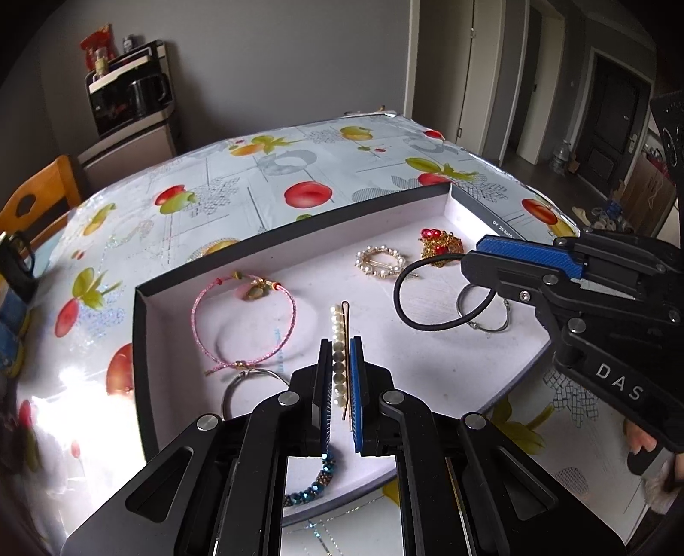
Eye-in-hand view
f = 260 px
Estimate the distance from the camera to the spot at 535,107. 74.6 in
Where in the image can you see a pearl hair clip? 339,338
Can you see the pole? no
